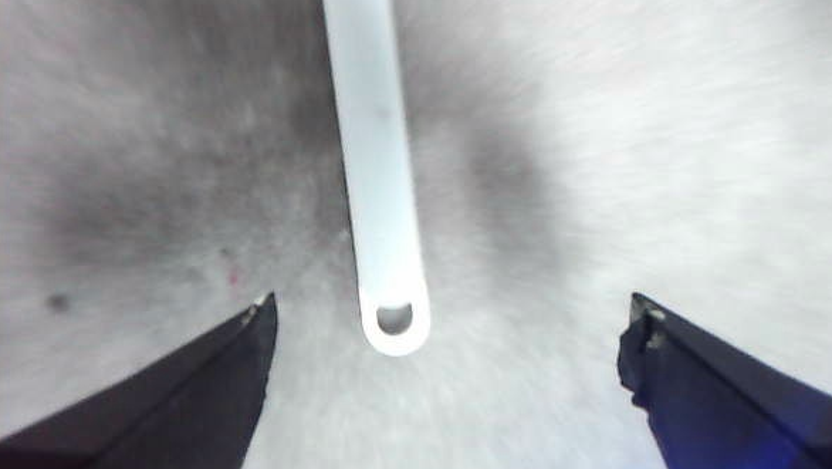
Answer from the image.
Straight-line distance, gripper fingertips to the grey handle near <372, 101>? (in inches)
3.0 inches.
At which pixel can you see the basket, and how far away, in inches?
No basket in view, so I can't say.
